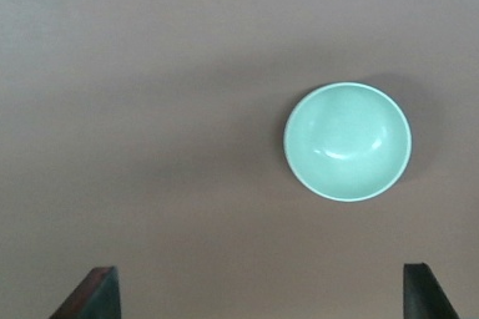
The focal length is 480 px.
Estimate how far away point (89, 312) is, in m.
0.127
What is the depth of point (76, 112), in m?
0.603
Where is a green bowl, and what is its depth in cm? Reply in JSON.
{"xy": [348, 133], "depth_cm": 56.9}
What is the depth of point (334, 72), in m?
0.557
